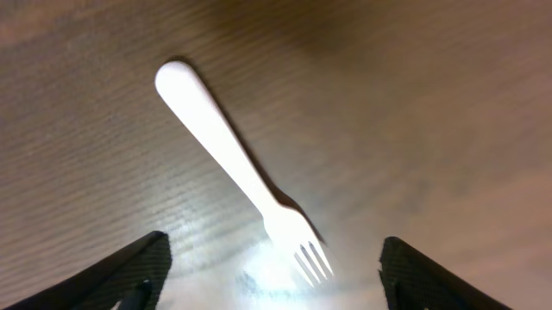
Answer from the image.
How much farther forward along the tool axis is the white fork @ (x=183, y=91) than the fingertips?
(A) 8.6 cm
(B) 4.9 cm
Answer: (A)
In the camera on the hand, the white fork is how much up or down from the gripper center line?
(A) 3.8 cm up
(B) 3.8 cm down
Answer: (A)
Give the lateral move that would center the gripper on the white fork.
(A) 5.1 cm left
(B) 5.1 cm right
Answer: (A)
